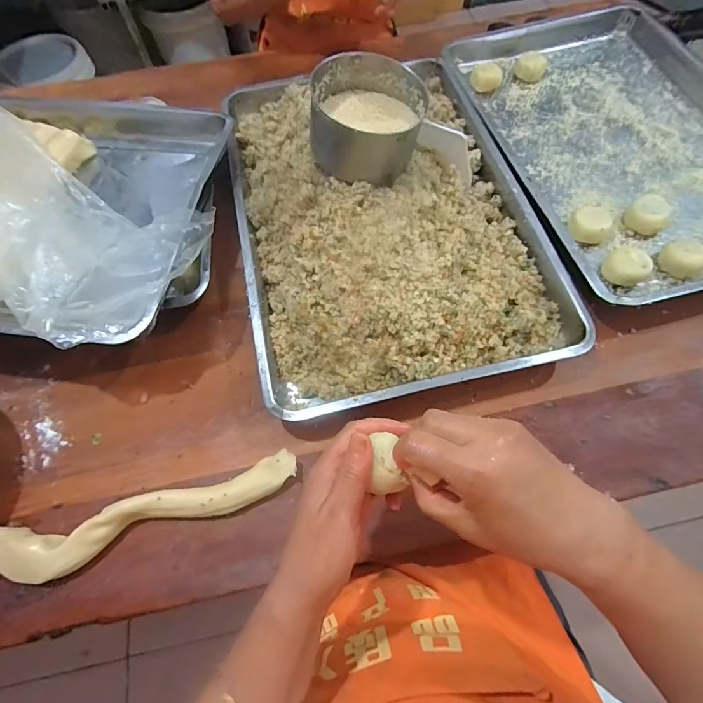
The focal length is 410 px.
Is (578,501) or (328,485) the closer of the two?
(578,501)

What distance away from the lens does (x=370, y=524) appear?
428 mm

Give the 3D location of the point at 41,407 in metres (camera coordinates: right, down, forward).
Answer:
(-0.385, 0.070, 0.510)

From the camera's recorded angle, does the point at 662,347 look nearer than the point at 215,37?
Yes

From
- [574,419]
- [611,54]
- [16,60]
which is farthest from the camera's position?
[16,60]

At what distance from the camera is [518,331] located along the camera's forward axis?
1.646 feet

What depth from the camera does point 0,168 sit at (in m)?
0.542

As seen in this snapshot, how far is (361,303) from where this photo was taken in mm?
475

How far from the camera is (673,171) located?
639 mm

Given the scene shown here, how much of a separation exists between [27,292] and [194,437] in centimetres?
24.2

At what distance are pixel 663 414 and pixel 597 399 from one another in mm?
74

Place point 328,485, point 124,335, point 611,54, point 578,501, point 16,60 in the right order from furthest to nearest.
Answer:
point 16,60 > point 611,54 > point 124,335 > point 328,485 > point 578,501

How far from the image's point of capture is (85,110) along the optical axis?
686 mm

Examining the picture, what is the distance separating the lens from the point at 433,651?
341 mm

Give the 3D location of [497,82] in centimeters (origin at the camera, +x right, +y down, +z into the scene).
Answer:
(25.6, -47.3, 72.2)

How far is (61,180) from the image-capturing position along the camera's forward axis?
55.9 centimetres

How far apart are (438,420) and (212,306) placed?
41.2 cm

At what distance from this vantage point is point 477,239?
0.530 meters

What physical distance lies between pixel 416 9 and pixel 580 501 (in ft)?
8.151

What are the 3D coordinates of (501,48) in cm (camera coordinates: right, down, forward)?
(28.4, -57.5, 78.0)

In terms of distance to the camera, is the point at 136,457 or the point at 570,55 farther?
the point at 570,55

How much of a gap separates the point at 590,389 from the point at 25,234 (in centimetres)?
68.7

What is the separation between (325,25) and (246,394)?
825mm
